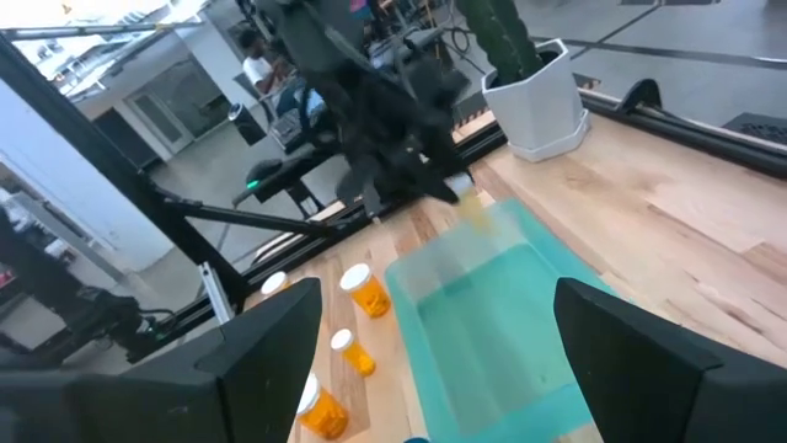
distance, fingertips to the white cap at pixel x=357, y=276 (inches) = 17.2
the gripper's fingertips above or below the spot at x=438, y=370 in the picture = above
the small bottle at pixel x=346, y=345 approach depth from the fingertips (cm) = 28.4
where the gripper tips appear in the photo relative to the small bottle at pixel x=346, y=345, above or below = above
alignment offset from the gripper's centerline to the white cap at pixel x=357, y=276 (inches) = left by 2.6, then down by 7.7
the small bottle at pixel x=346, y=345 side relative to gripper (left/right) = left
